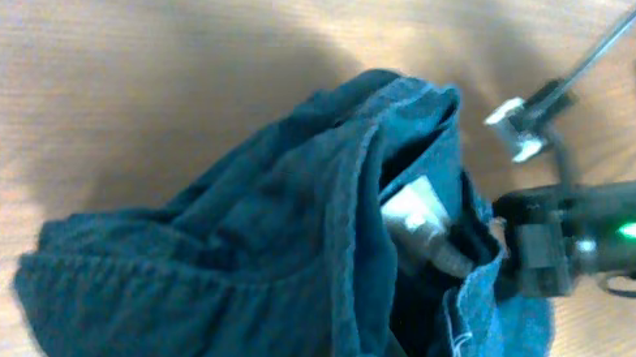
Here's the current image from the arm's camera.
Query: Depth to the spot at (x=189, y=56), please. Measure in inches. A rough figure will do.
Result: 12 in from the camera.
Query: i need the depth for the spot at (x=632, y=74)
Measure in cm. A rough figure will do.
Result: I'd estimate 50 cm.
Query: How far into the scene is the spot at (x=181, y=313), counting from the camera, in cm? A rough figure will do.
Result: I'd estimate 19 cm.
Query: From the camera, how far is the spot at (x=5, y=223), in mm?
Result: Roughly 250 mm from the viewpoint.
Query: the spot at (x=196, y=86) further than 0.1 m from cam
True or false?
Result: true
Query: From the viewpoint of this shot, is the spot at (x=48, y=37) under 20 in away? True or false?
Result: true
